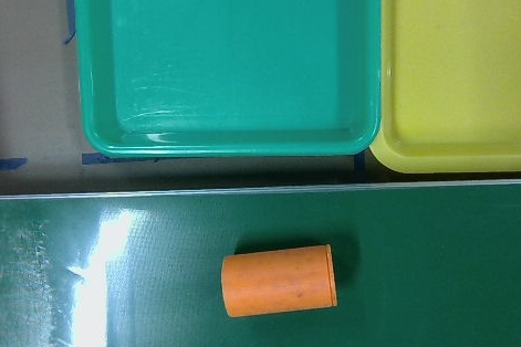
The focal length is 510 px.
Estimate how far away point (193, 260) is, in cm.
40.5
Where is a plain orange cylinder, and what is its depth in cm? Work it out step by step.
Position in the image: (291, 279)
Opposite edges: (223, 287), (333, 275)
Span in the image = √((333 - 223)² + (287 - 275)²) = 111 px
Actual span ≈ 8.1 cm
Distance from the camera = focal length × actual span / span in the image = 510 × 8.1 / 111 = 37.2 cm
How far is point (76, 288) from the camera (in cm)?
40.7
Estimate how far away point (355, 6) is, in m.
0.437
